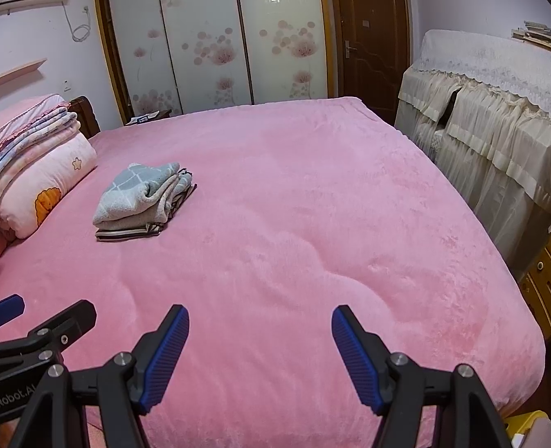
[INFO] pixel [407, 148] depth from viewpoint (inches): 32
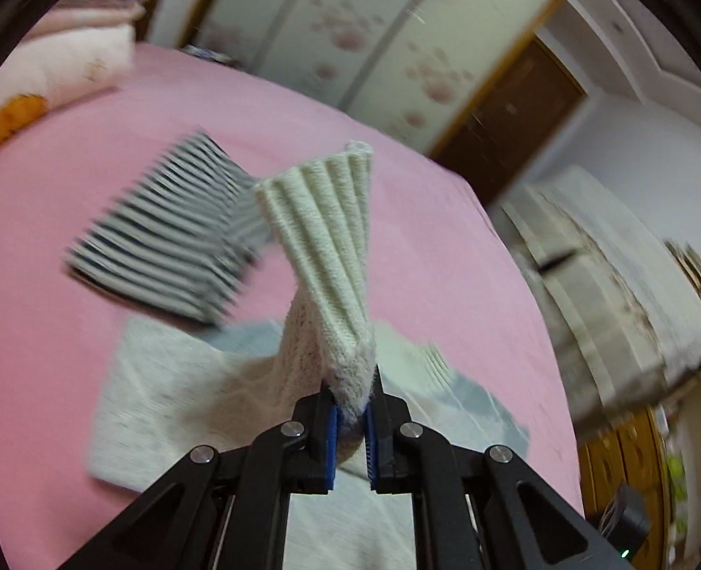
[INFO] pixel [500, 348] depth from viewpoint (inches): 22
